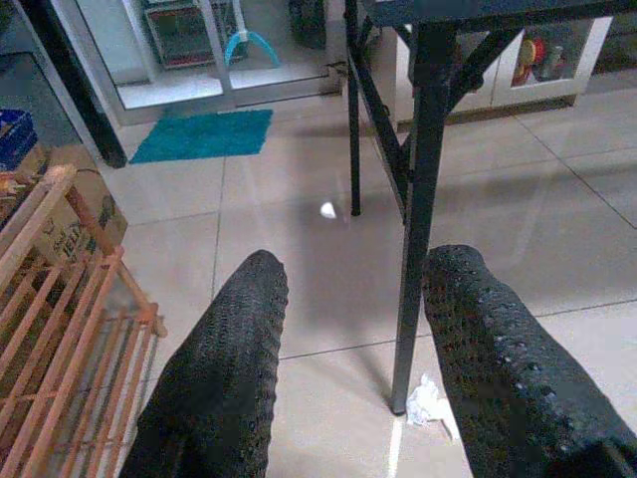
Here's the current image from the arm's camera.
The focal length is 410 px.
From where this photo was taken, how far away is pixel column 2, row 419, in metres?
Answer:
approx. 0.540 metres
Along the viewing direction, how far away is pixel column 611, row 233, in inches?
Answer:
approx. 38.9 inches
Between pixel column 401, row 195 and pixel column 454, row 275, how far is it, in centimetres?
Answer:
approx. 40.7 centimetres
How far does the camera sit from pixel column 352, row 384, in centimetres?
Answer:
approx. 79.8 centimetres
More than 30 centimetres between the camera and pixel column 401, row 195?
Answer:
yes
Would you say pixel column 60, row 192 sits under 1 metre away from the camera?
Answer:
yes
